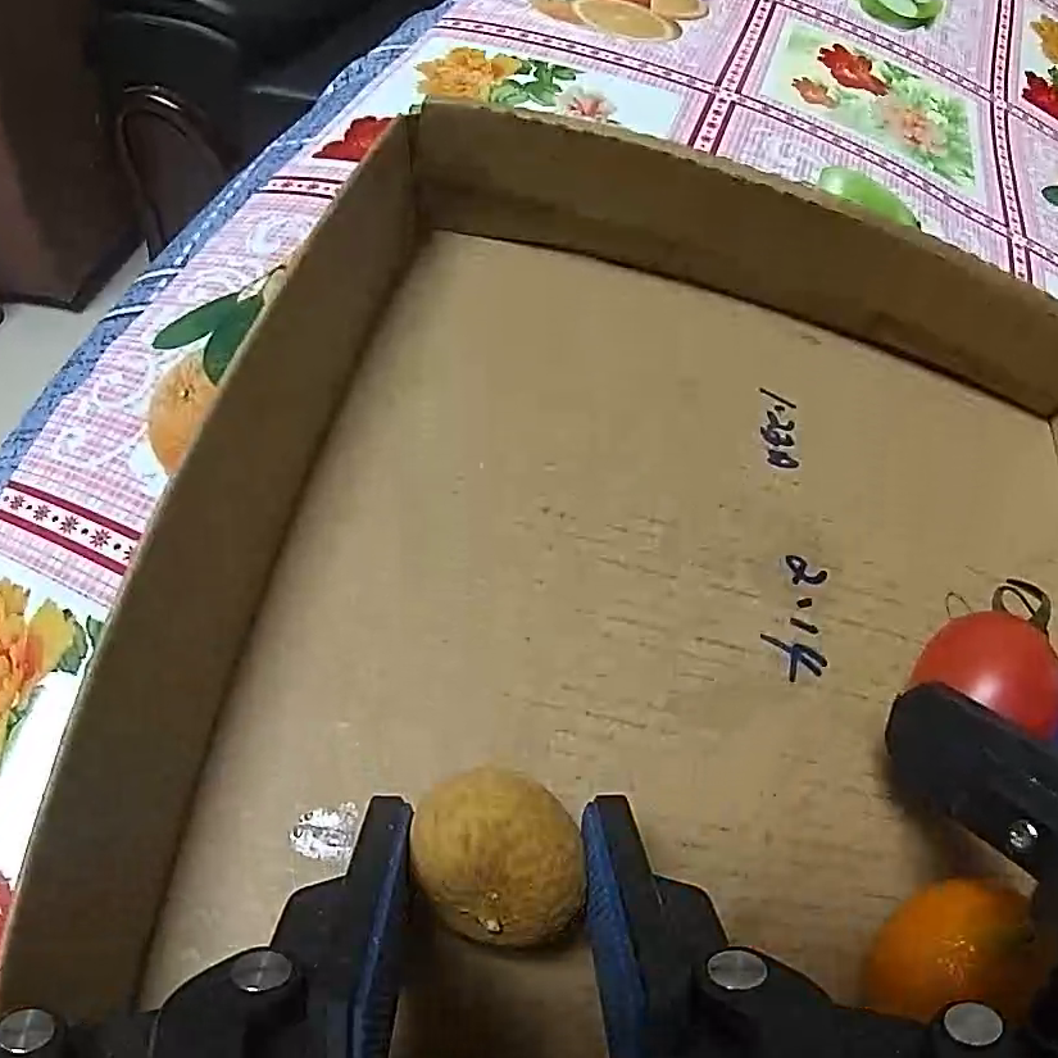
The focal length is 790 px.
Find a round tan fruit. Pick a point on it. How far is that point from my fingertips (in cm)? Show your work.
Where the fingertips would meet: pixel (494, 822), depth ≈ 13.1 cm
Round tan fruit: pixel (495, 843), depth ≈ 10.5 cm
Forward = object depth - fingertip depth = 10.5 - 13.1 = -2.6 cm
Right of the fingertips ≈ 0.0 cm
Down from the fingertips ≈ -0.4 cm
Total distance = sqrt(forward^2 + right^2 + down^2) = sqrt((-2.6)^2 + 0.0^2 + (-0.4)^2) = 2.6 cm
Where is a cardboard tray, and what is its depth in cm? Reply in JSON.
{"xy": [481, 508], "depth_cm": 15.6}
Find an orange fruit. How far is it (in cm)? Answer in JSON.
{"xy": [958, 941], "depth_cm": 10.1}
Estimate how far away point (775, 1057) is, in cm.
6.2
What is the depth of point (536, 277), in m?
0.185
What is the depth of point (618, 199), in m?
0.174
